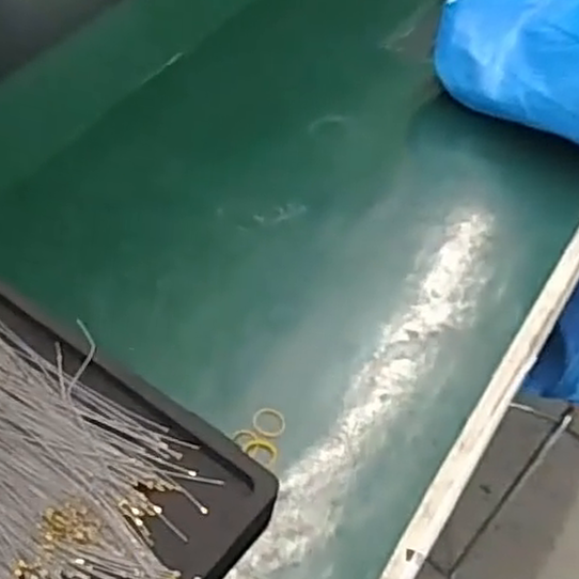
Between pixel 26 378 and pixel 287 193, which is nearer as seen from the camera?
pixel 26 378

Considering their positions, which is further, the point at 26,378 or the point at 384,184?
the point at 384,184

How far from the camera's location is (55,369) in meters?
0.462

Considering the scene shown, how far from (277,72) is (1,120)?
0.816ft

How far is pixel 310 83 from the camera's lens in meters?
0.710

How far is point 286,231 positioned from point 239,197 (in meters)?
0.047

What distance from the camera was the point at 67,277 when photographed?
0.525 meters

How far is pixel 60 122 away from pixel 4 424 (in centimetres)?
30.8

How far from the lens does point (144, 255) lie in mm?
563

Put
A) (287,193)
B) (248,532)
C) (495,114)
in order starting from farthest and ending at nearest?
1. (495,114)
2. (287,193)
3. (248,532)

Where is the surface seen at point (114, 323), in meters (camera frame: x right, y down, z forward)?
(-0.119, 0.023, 0.508)

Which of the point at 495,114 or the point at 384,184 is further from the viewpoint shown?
the point at 495,114

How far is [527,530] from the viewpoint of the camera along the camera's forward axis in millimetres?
1299

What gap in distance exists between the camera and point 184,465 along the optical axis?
436 mm

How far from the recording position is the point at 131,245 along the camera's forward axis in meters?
0.565

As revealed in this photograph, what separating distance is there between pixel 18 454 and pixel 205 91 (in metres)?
0.379

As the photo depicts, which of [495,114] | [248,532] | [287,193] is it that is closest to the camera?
[248,532]

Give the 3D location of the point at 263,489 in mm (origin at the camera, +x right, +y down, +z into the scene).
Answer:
(-16, 110, 423)

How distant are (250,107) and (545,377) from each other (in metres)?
0.457

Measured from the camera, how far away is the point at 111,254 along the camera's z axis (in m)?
0.554

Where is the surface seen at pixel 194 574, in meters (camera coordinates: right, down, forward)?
(-0.049, 0.145, 0.383)

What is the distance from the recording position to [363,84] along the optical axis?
0.714 metres

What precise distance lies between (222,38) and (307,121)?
14.9cm
